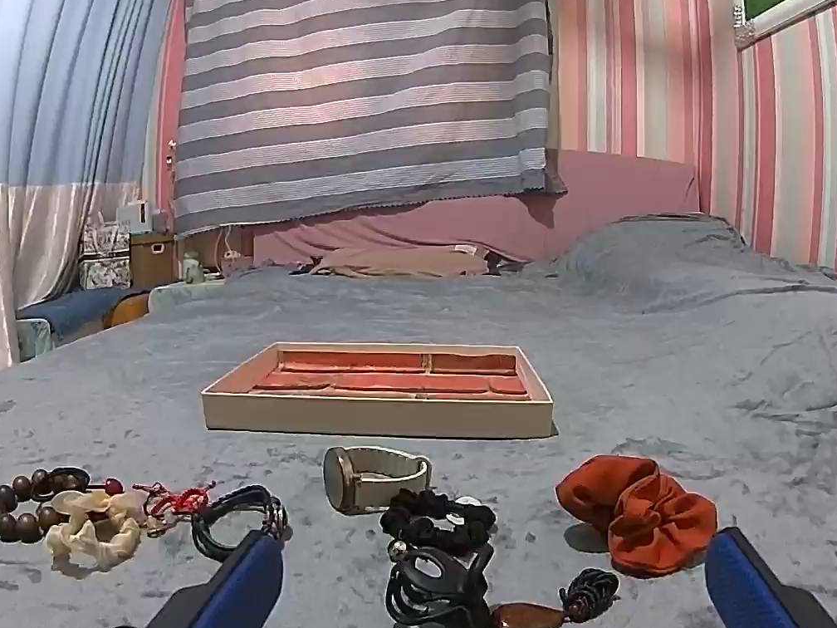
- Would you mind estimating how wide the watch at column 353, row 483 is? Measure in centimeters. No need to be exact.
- 8 cm
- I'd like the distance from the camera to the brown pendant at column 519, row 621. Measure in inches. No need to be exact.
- 9 in
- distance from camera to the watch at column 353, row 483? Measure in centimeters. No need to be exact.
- 33 cm
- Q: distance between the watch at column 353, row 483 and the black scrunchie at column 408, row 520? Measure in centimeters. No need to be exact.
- 4 cm
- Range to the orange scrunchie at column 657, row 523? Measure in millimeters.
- 292 mm
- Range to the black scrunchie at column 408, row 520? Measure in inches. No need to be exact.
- 13 in
